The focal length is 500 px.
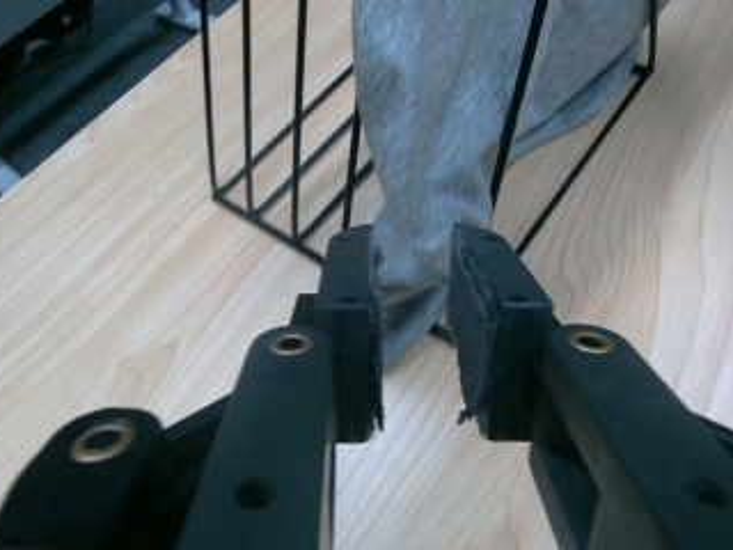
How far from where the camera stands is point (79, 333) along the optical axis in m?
0.249

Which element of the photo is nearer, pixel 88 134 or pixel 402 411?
pixel 402 411

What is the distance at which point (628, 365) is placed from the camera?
6.9cm

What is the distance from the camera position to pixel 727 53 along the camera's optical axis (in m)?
0.265

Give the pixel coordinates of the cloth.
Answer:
[443, 118]

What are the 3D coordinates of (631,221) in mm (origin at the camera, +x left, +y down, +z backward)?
(-121, -25, -223)

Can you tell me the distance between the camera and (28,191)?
316 millimetres

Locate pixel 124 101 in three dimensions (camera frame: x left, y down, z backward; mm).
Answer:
(168, -120, -348)

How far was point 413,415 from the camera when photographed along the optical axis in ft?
0.641

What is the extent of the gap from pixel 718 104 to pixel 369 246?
242 millimetres

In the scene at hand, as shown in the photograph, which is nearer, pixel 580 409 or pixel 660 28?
pixel 580 409

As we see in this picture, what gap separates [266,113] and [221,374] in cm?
17.1

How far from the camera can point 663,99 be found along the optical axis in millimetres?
257

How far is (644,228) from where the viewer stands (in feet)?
0.720

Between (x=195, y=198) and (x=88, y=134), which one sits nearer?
(x=195, y=198)

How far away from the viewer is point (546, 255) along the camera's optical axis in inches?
8.73

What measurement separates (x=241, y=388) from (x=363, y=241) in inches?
2.02

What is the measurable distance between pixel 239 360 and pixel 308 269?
0.054m
